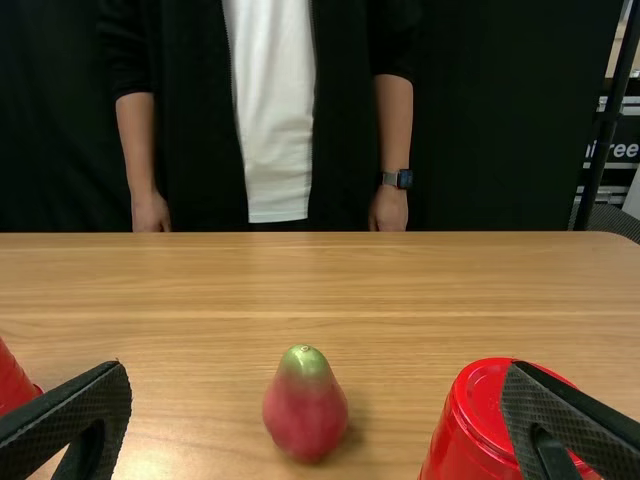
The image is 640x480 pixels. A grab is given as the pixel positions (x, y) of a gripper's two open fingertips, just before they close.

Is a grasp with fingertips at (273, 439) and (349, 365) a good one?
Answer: Yes

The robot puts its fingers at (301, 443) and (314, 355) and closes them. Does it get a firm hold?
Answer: Yes

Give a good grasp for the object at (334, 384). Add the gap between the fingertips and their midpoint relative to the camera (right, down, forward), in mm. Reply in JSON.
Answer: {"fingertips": [[246, 412], [357, 373]], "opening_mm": 83, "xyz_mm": [-6, 103, 265]}

